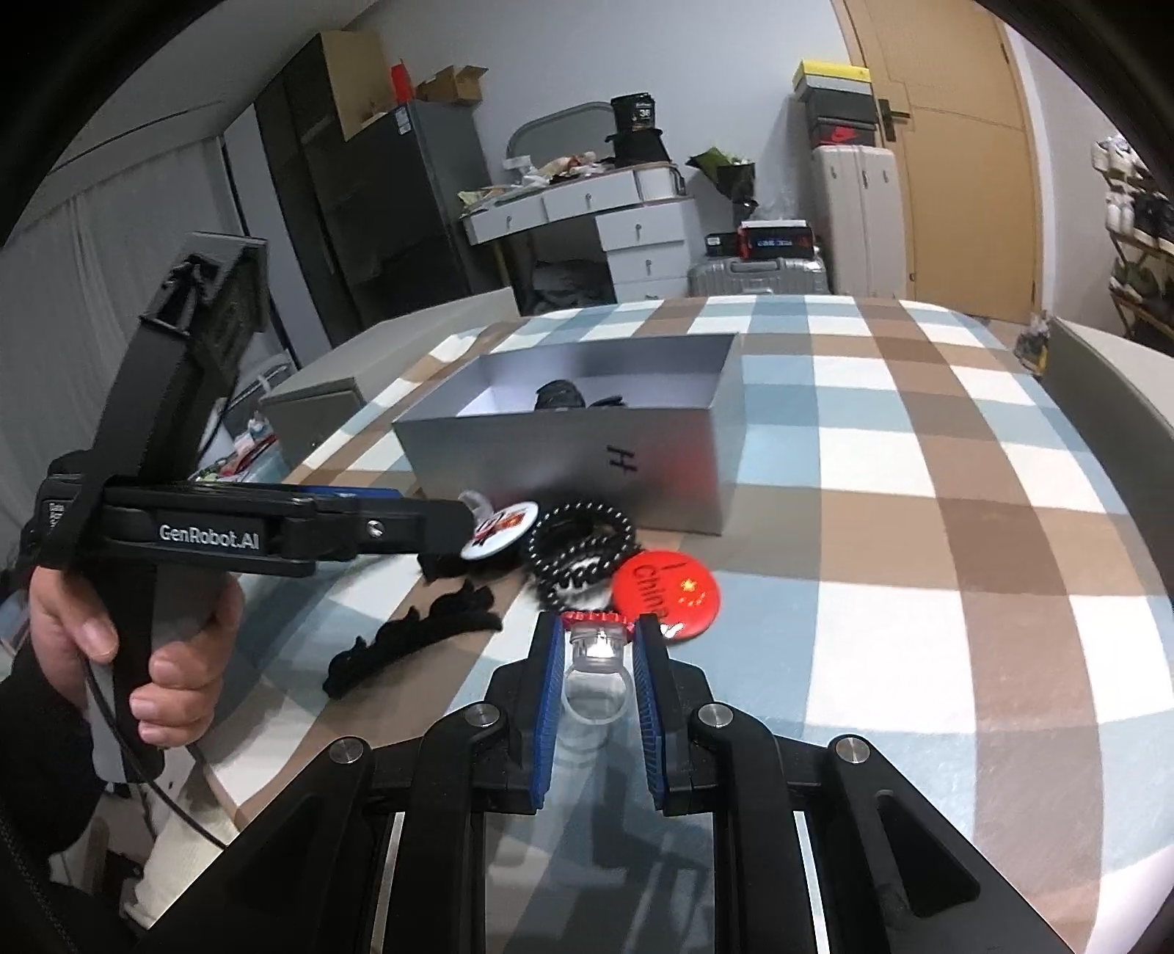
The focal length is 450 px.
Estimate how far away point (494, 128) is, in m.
1.644
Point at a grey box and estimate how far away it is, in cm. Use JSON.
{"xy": [662, 459], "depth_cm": 18.7}
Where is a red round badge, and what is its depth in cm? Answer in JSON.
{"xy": [666, 584], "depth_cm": 17.2}
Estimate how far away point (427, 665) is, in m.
0.176
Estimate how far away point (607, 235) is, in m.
1.524
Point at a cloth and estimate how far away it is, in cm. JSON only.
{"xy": [939, 581], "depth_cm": 14.6}
